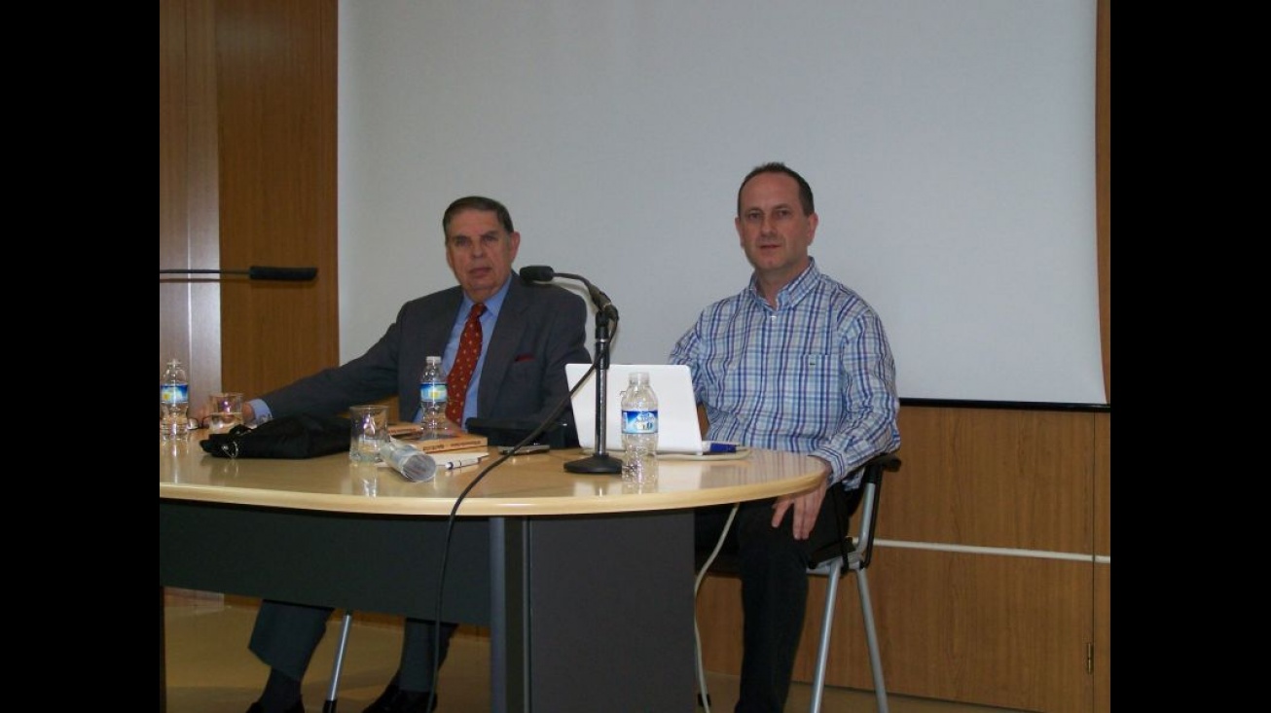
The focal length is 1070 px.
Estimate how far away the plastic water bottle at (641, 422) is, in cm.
195.1
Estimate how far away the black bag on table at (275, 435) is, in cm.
221.3
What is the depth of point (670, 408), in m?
2.213
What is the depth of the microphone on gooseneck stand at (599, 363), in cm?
202.7
